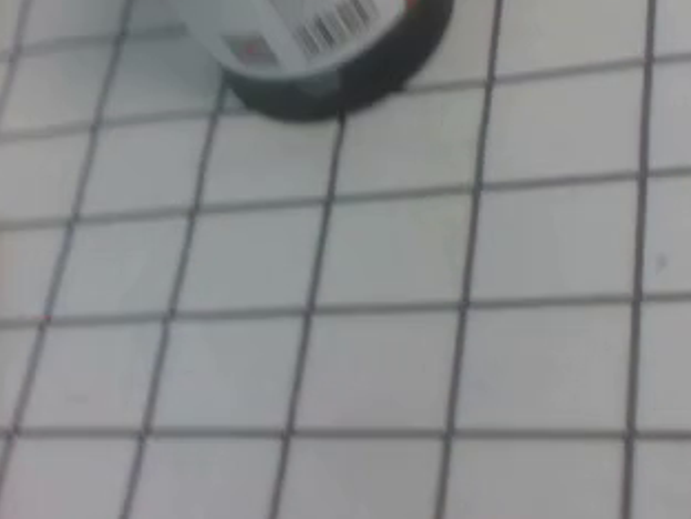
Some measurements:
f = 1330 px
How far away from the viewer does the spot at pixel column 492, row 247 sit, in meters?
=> Close to 0.390 m.
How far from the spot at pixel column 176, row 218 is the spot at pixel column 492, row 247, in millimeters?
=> 112 mm
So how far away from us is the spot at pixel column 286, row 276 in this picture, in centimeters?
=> The spot at pixel column 286, row 276 sits about 41.2 cm away.
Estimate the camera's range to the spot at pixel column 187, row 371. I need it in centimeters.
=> About 40.8 cm from the camera.
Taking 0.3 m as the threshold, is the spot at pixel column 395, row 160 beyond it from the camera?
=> Yes
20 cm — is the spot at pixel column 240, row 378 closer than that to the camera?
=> No
